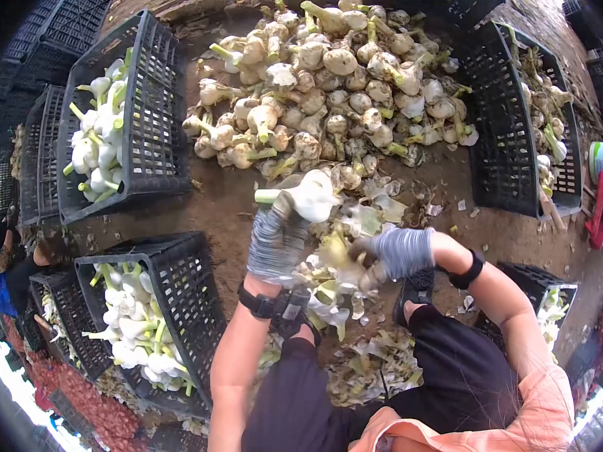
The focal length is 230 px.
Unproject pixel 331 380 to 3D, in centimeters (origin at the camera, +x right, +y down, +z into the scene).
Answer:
(8.3, 45.2, 56.6)

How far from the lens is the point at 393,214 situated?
497mm

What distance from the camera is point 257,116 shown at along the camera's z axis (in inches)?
14.97

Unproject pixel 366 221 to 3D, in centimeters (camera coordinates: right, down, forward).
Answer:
(13.2, -1.0, 46.0)

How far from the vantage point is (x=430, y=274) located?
47.3cm

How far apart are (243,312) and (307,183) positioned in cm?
20.6

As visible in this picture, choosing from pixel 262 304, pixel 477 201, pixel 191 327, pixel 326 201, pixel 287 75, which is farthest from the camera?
pixel 477 201

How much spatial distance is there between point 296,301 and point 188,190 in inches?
13.79

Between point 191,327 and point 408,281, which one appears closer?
point 191,327

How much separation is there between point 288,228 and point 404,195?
0.311 meters

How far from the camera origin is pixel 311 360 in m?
0.355

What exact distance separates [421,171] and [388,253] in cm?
29.4

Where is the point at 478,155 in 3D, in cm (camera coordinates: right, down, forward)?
(44.0, -17.9, 43.4)

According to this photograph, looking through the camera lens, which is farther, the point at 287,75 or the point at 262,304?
the point at 287,75

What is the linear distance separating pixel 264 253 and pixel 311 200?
9.4cm

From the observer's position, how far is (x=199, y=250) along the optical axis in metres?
0.516

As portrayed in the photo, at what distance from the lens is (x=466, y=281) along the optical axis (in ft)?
0.851

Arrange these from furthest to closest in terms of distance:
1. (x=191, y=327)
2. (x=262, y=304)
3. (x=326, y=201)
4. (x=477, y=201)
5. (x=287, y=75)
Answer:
(x=477, y=201) > (x=191, y=327) > (x=287, y=75) > (x=262, y=304) > (x=326, y=201)

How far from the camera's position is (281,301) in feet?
1.085

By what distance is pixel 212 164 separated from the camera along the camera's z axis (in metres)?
0.505

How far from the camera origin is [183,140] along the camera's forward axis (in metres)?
0.492

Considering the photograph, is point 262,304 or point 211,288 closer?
point 262,304

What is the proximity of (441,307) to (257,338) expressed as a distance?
21.00 inches
